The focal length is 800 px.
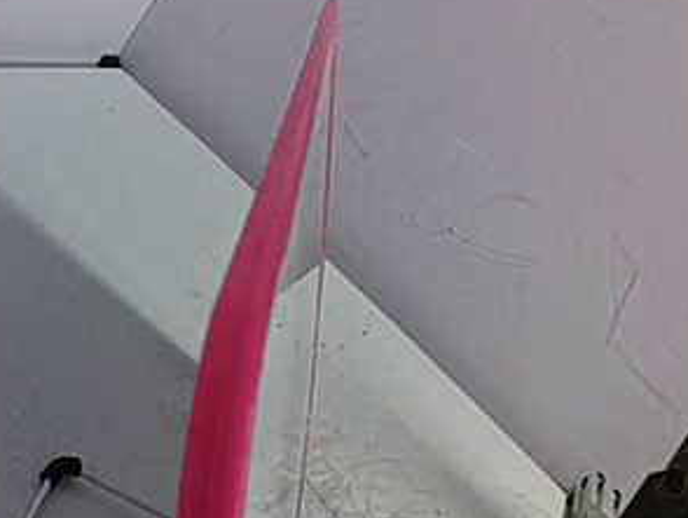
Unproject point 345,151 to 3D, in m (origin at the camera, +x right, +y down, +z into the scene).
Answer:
(0.002, -0.118, 0.874)

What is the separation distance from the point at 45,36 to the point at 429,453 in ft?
1.912

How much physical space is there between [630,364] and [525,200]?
0.673 ft

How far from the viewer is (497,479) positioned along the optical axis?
740mm

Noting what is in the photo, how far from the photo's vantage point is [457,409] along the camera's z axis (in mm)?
802

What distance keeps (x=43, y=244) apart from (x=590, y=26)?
0.566 m

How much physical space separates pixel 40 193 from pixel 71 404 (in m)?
0.219

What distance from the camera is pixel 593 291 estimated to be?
808mm

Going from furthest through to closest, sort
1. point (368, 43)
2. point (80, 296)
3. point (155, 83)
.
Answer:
point (155, 83) → point (368, 43) → point (80, 296)

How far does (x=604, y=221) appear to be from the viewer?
2.604ft

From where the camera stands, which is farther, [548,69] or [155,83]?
[155,83]

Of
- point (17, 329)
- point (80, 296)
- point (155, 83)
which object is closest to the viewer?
point (17, 329)

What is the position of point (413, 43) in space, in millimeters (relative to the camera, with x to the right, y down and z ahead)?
(77, -228, 832)

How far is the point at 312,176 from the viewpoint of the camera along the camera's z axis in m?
0.891

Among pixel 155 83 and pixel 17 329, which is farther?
pixel 155 83

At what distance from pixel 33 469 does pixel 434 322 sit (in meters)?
0.540

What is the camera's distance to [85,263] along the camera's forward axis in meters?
0.571

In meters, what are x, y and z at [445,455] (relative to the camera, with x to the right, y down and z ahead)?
(0.095, 0.177, 0.709)

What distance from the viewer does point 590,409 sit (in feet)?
2.708

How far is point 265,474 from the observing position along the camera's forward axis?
0.522 metres

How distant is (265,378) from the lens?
0.612 metres

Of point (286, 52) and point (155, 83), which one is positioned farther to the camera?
point (155, 83)

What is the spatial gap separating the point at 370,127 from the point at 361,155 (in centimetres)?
3.2
